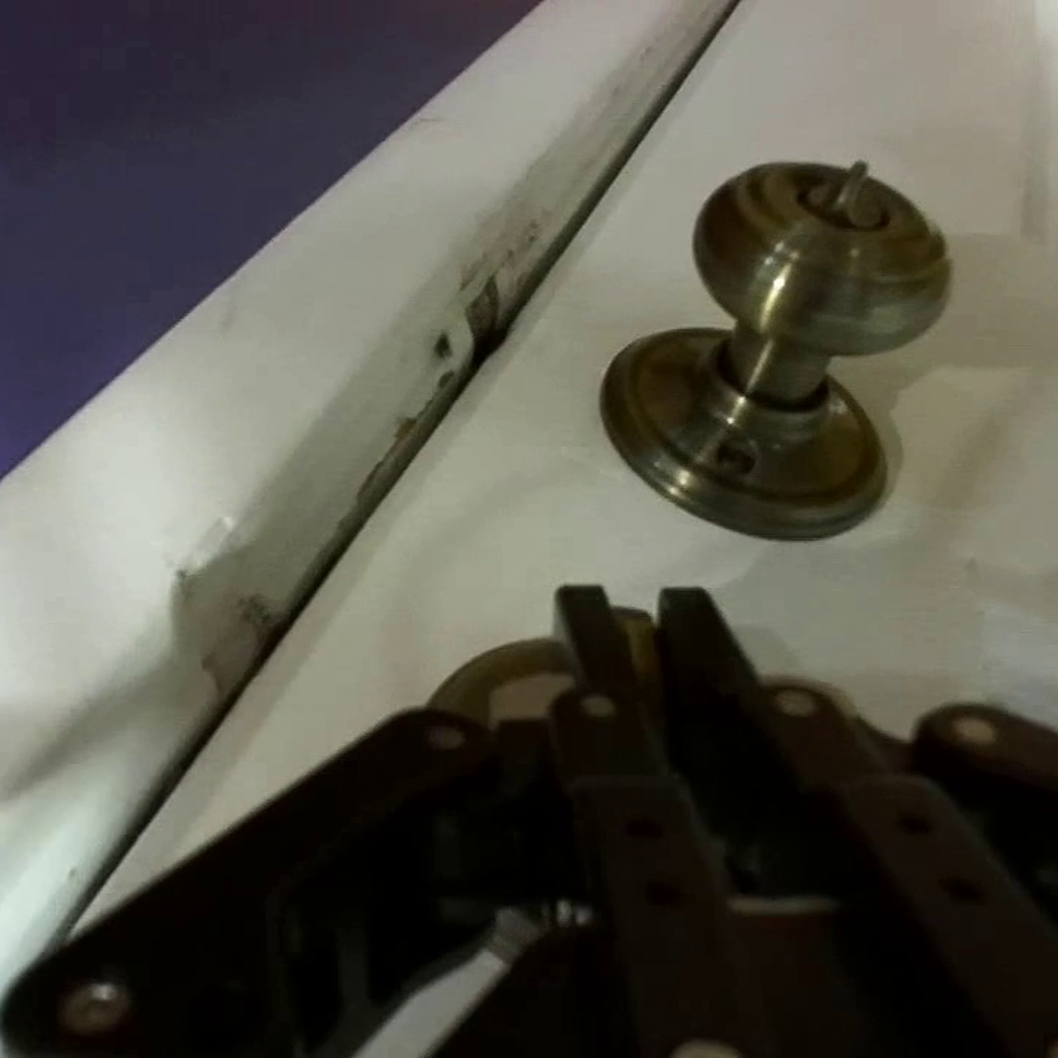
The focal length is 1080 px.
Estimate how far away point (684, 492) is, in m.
0.234
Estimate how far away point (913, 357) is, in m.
0.293
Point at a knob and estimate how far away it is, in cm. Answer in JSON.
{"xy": [742, 431], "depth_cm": 23.8}
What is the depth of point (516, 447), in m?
0.238
